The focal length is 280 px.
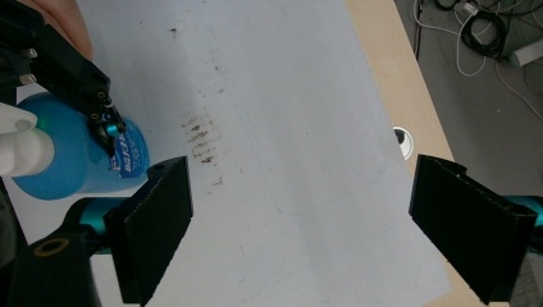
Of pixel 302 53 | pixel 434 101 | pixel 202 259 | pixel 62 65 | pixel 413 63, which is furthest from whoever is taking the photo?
pixel 434 101

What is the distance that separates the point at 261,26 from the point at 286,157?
0.189 m

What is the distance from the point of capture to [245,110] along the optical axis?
1.257 feet

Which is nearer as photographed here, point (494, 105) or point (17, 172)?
point (17, 172)

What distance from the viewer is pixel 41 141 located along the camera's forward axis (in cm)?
17.7

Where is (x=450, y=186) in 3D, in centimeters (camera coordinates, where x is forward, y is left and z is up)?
(8.2, -5.3, -1.0)

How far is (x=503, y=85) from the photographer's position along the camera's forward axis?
4.012ft

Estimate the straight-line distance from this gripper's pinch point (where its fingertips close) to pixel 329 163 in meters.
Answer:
0.293

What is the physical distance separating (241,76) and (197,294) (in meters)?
0.300

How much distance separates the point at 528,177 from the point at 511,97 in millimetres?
360

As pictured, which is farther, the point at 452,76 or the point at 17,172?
the point at 452,76

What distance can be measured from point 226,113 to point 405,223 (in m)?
0.304

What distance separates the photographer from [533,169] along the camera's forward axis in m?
1.229

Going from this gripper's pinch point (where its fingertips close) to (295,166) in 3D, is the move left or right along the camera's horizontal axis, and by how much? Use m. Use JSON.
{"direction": "right", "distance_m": 0.025}

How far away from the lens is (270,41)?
1.286ft

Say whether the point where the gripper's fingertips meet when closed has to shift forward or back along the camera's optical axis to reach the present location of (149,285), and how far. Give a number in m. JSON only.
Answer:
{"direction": "back", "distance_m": 0.042}

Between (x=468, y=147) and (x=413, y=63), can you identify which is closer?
(x=413, y=63)

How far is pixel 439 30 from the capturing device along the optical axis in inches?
46.93

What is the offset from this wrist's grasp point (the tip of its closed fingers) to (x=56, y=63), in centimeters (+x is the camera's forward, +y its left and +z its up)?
(7.6, 15.5, 6.8)

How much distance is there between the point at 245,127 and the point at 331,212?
6.70 inches

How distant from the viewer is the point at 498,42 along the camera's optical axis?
1208 millimetres

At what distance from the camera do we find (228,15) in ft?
1.264

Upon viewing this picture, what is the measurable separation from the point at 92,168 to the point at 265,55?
26.4cm

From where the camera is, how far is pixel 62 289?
47 millimetres

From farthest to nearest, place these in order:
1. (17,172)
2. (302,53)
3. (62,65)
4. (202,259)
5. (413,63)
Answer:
(413,63) > (302,53) > (202,259) > (62,65) > (17,172)

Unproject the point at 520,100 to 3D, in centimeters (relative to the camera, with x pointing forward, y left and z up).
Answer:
(123.1, -111.1, 23.5)

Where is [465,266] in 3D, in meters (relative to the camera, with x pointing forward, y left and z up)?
(0.076, -0.054, -0.031)
